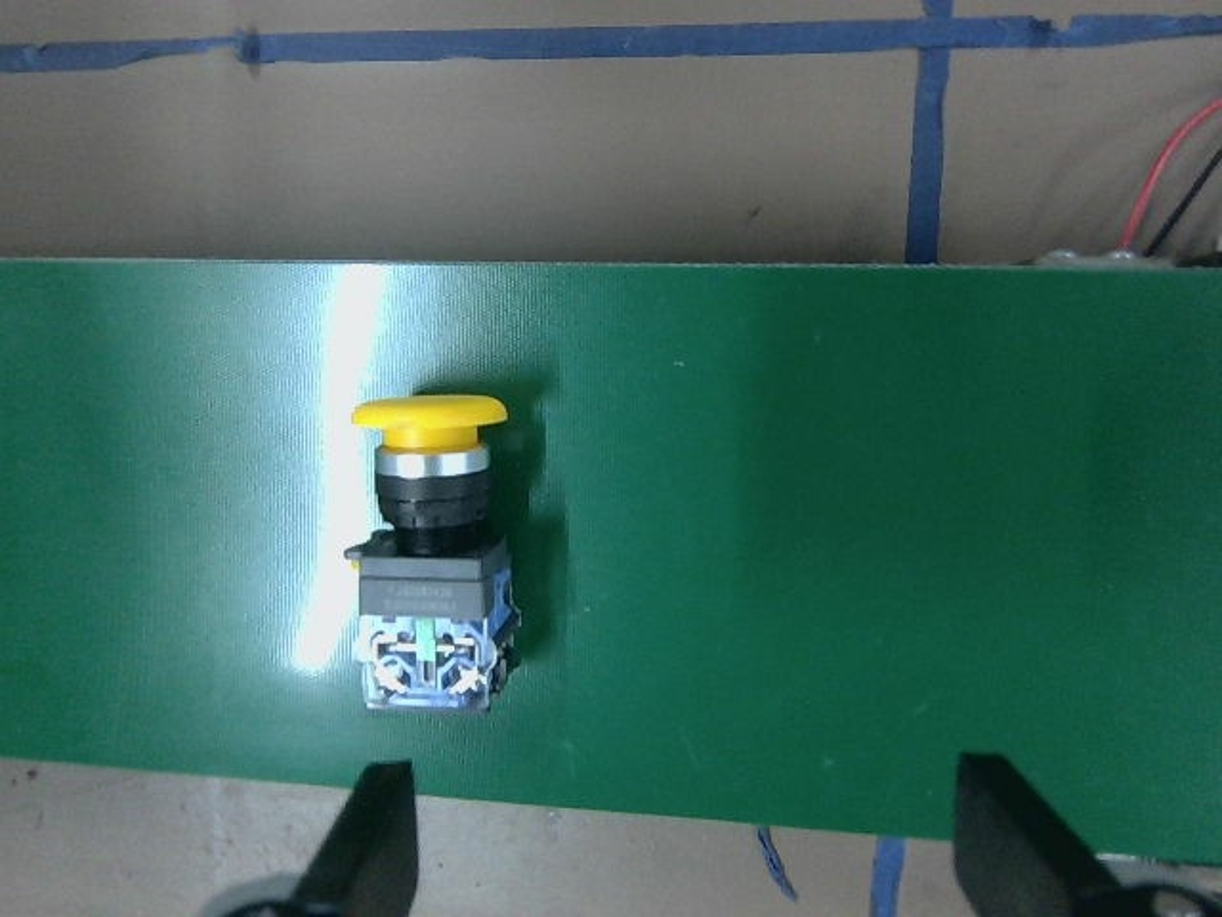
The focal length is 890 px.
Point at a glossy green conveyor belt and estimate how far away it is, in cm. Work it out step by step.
Location: (850, 526)
Edges: (607, 807), (614, 266)
Size in the image = sqrt((614 - 607)^2 + (807 - 266)^2) = 541 px
Real size ≈ 14.9 cm
Distance from the camera = focal length * real size / size in the image = 890 * 14.9 / 541 = 24.5 cm
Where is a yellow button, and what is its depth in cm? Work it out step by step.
Location: (422, 421)
Edges: (354, 423), (497, 423)
Size in the image = 497 - 354 = 143 px
Real size ≈ 3.7 cm
Distance from the camera = focal length * real size / size in the image = 890 * 3.7 / 143 = 23.0 cm
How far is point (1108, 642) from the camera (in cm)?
22.9
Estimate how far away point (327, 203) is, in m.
0.315
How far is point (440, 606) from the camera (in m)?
0.226
